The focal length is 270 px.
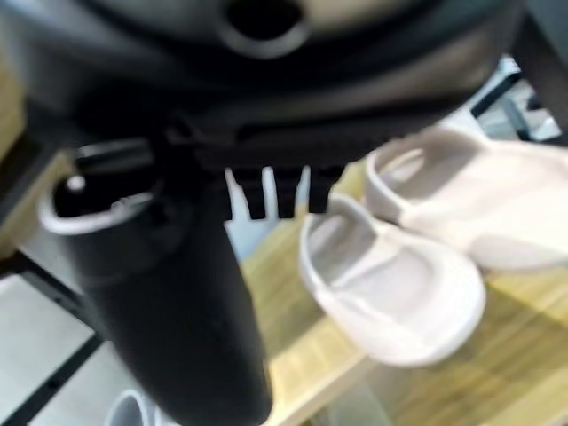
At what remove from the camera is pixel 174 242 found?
0.205ft

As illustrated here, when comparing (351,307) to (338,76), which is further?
(351,307)

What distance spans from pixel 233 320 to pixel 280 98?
6.6cm

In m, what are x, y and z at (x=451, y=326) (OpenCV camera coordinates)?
(0.089, 0.056, 0.142)

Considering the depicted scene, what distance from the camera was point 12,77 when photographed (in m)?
0.219

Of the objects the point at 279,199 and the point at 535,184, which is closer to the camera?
the point at 279,199

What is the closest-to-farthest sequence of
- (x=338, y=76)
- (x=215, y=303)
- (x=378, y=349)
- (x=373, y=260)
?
(x=338, y=76), (x=215, y=303), (x=378, y=349), (x=373, y=260)

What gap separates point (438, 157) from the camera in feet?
0.740

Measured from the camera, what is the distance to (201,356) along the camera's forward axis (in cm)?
8.0

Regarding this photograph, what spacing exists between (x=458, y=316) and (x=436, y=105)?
0.132 meters

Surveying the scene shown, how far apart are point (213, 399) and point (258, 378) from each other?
1.8cm

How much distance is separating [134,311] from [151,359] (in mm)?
20

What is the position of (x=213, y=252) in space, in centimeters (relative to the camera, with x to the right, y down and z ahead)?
(-1.9, 0.9, 7.3)

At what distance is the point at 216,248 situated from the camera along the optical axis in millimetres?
73

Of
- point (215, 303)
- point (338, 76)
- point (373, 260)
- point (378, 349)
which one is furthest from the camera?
point (373, 260)

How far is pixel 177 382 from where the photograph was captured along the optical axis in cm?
8.3

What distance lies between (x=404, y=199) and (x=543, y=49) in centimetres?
11.9

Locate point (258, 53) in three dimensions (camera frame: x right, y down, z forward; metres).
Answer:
(-0.004, -0.028, 0.045)

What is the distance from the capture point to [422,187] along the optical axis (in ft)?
0.728

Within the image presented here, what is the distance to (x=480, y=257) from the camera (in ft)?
0.520

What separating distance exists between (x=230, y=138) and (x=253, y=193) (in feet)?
0.148

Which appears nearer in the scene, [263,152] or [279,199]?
[263,152]

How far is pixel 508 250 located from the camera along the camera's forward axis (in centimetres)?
14.8
